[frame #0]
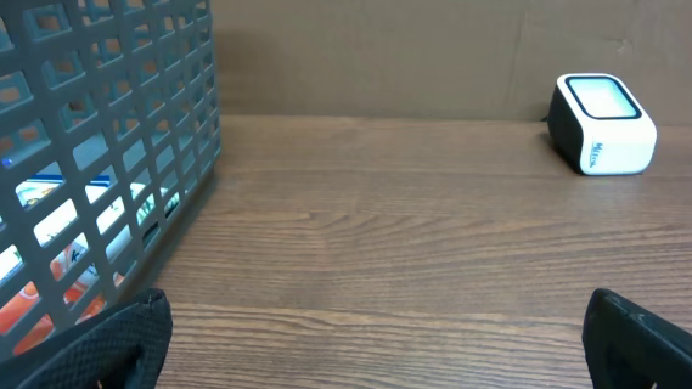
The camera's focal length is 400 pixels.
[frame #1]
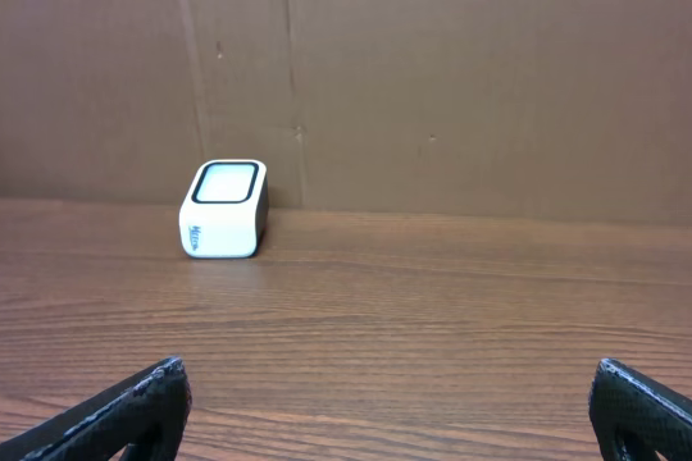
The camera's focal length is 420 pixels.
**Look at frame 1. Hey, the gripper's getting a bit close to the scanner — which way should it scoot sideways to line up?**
Left.

